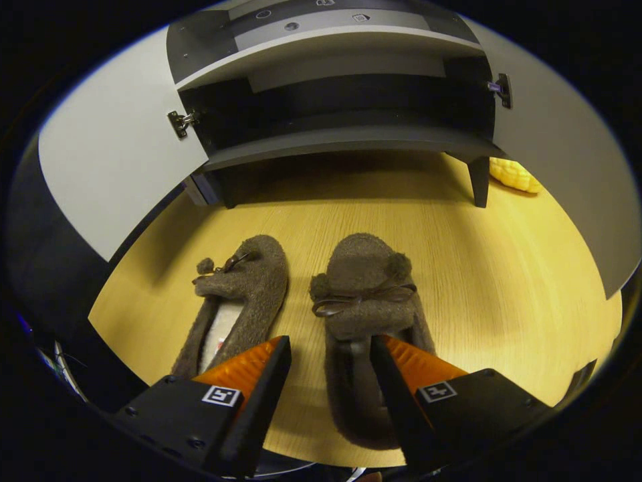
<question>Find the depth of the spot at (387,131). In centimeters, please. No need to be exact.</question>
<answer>24 centimeters</answer>
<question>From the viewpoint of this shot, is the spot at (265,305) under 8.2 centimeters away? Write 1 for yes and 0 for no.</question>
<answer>0</answer>
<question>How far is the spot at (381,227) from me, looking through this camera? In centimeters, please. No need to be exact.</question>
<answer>27 centimeters</answer>
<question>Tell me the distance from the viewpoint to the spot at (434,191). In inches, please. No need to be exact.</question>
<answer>12 inches</answer>
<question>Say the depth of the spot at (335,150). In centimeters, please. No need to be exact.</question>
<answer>24 centimeters</answer>
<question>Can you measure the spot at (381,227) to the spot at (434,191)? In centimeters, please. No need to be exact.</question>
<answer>13 centimeters</answer>
